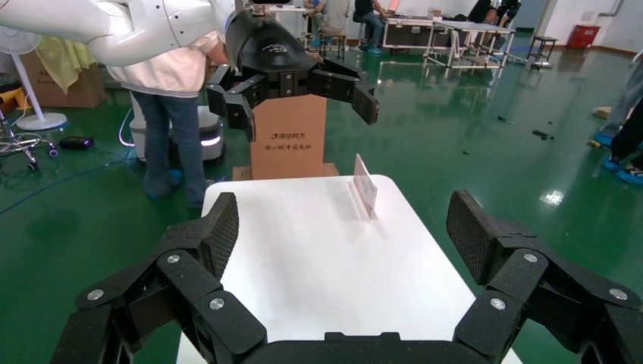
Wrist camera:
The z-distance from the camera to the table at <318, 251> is 0.7 m.
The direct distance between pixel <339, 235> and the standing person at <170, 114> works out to 1.2 m.
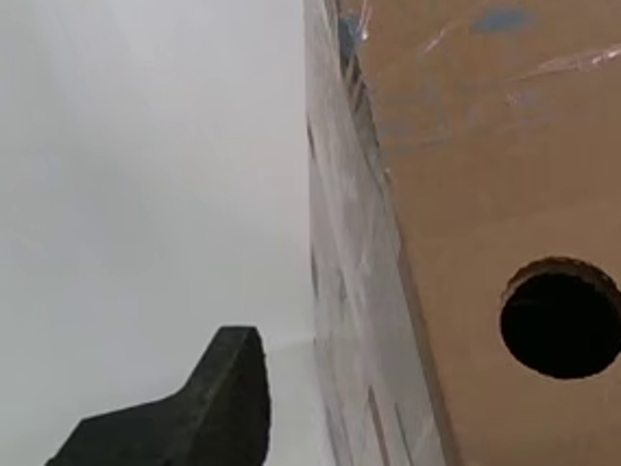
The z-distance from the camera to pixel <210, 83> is 0.4 m.
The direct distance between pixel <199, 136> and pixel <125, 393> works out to 0.1 m.
